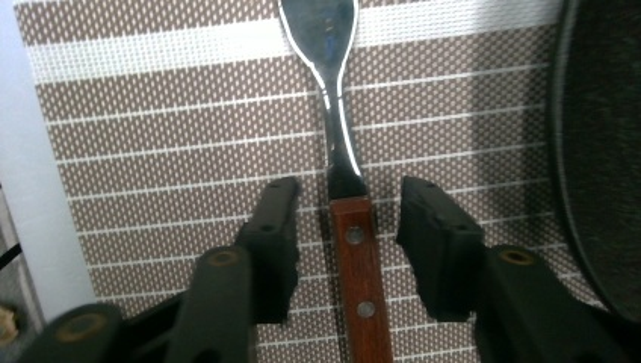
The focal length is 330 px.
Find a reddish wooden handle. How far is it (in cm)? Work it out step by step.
Location: (353, 215)
Edges: (341, 284), (382, 278)
Size in pixels = √((382 − 341)² + (284 − 278)²) = 41 px
True size ≈ 1.2 cm
Depth = focal length × true size ÷ size in pixels = 330 × 1.2 ÷ 41 = 9.7 cm
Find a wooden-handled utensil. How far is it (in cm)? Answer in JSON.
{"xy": [319, 20], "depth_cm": 9.9}
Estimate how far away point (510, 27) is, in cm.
10.2
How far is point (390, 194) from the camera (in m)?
0.114
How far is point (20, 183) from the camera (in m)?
0.111
